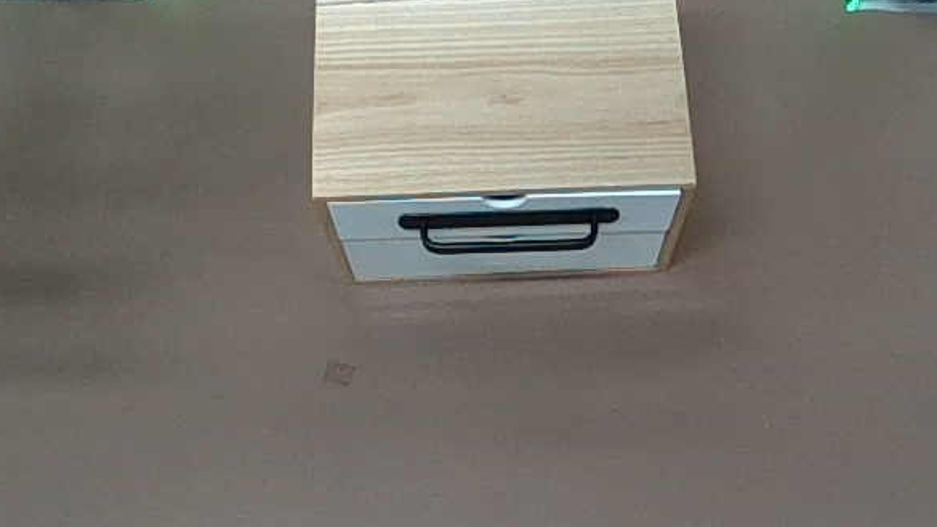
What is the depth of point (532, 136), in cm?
95.8
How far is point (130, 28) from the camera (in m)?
1.252
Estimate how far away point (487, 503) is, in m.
1.066
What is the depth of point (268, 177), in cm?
119.1
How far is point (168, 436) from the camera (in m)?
1.090
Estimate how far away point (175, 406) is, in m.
1.100
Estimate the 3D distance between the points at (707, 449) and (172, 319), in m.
0.588
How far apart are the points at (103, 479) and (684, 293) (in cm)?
64.3
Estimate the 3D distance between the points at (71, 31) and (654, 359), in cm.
79.3
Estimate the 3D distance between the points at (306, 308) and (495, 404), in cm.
23.2
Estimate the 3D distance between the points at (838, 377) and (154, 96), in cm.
83.6
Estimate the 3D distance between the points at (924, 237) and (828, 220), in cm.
10.7
